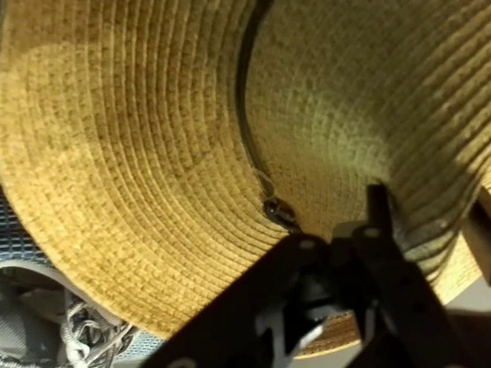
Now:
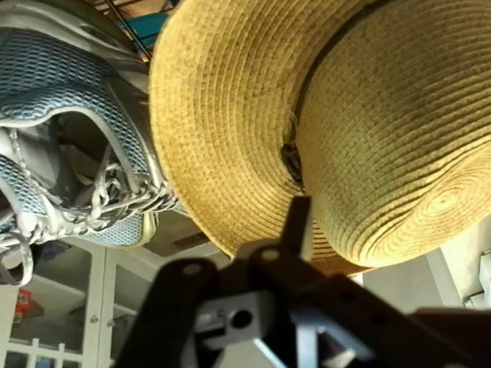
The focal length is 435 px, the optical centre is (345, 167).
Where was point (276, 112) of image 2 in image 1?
[231, 175]
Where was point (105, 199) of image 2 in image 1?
[83, 350]
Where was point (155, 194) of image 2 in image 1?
hidden
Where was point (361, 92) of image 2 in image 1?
[312, 120]
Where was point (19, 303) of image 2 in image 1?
out of view
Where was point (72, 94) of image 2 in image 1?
out of view
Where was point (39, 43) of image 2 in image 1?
out of view
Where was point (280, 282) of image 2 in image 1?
on the gripper
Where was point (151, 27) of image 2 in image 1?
hidden
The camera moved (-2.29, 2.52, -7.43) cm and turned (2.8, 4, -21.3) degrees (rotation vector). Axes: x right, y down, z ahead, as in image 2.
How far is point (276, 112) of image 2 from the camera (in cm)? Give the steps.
Match in image 1: (231, 175)
Lens distortion: small
Without the rotation = (231, 175) rotated by (-2.8, -4, 21.3) degrees = (200, 148)
Disparity in x = 200 − 276 = -76 px
Pixels from centre = 200 − 345 = -145 px
Depth = (focal length × move right − pixels from centre × move ahead) / disparity = (435 × (-2.29) − (-145) × (-7.43)) / (-76) = (-996.15 − 1077.35) / (-76) = -2073.5 / (-76) = 27.3 cm
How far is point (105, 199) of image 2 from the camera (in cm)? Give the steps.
Match in image 1: (83, 350)
Lens distortion: small
Without the rotation = (83, 350) rotated by (-2.8, -4, 21.3) degrees = (-22, 263)
Disparity in x = -22 − 105 = -127 px
Pixels from centre = -22 − 345 = -367 px
Depth = (focal length × move right − pixels from centre × move ahead) / disparity = (435 × (-2.29) − (-367) × (-7.43)) / (-127) = (-996.15 − 2726.81) / (-127) = -3722.96 / (-127) = 29.3 cm
